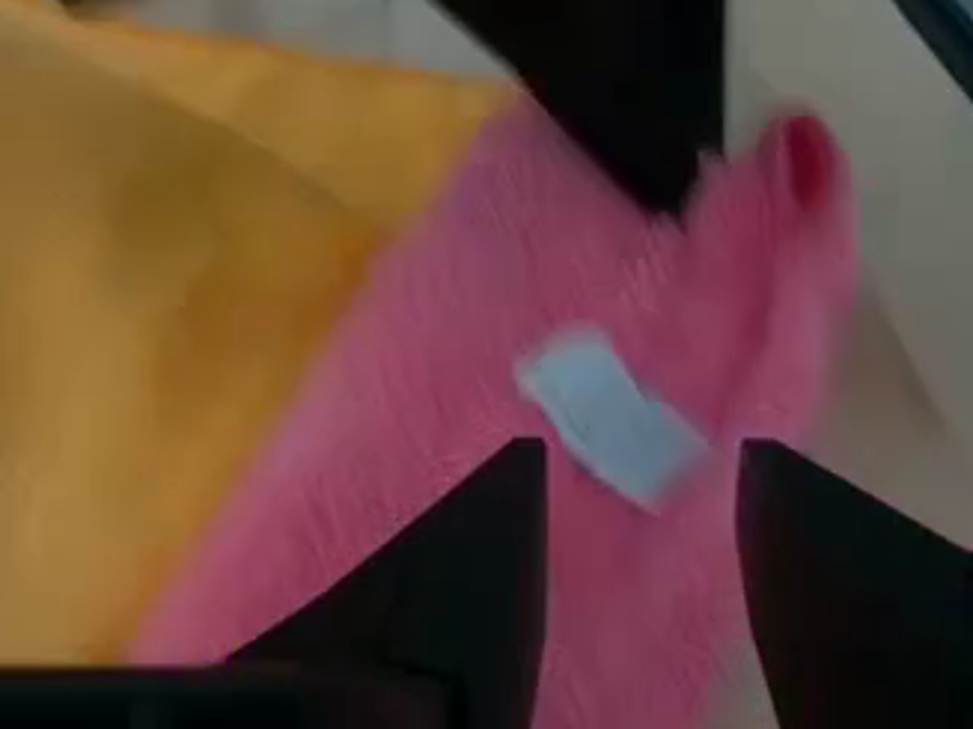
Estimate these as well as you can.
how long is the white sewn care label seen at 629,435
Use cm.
3.5 centimeters.
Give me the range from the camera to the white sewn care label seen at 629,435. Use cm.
Depth: 17.6 centimeters.
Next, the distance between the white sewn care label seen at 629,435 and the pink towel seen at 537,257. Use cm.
That's roughly 4.1 centimeters.
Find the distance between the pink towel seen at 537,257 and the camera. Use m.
It's about 0.193 meters away.
